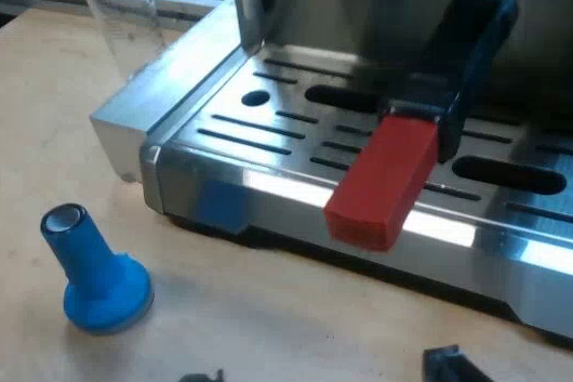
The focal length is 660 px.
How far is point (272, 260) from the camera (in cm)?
39.6
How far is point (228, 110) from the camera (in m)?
0.409
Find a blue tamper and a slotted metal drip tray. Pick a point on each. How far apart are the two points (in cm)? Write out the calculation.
Blue tamper: at (94, 277), depth: about 36.0 cm
Slotted metal drip tray: at (278, 131), depth: about 39.0 cm
Difference in the image plane: about 13.0 cm
Depth difference = 39.0 - 36.0 = 3.0 cm
Total distance = sqrt(difference in the image plane^2 + depth difference^2) = sqrt(13.0^2 + 3.0^2) = 13.3 cm
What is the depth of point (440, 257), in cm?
32.4
